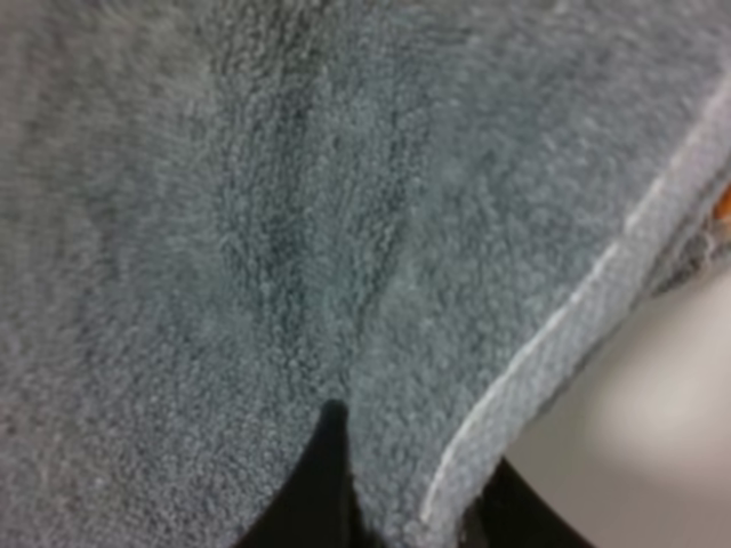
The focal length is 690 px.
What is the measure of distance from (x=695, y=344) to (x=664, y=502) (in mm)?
35

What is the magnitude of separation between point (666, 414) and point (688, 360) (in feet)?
0.040

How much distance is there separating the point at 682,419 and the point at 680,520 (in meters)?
0.022

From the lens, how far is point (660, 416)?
142mm

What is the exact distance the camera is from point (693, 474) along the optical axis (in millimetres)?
144

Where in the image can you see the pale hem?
(560, 341)

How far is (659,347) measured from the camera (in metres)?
0.139

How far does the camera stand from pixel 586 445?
0.143m

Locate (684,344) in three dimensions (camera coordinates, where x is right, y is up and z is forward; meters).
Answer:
(0.062, -0.014, 0.138)

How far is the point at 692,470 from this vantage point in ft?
0.473

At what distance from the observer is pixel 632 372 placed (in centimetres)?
14.0

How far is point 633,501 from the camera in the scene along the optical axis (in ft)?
0.478

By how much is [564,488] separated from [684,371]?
0.034 metres

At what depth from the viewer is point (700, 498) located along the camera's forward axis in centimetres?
14.5

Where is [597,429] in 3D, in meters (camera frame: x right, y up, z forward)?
(0.047, -0.031, 0.142)
